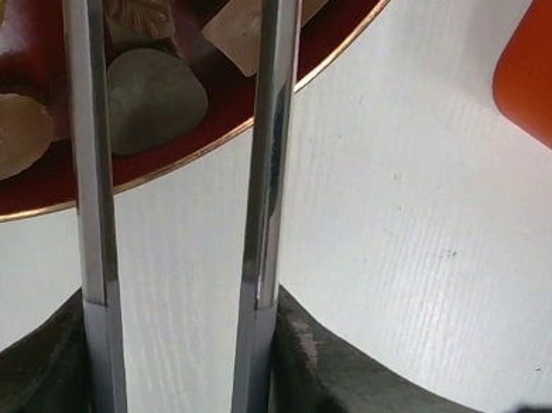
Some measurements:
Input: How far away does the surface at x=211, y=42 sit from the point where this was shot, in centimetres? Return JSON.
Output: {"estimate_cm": 17.0}
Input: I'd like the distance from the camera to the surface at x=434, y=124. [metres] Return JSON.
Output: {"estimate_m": 0.232}
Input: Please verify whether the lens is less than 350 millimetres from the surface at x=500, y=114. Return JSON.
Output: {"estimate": true}
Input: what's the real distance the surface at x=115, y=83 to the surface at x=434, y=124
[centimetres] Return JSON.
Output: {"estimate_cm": 12.2}
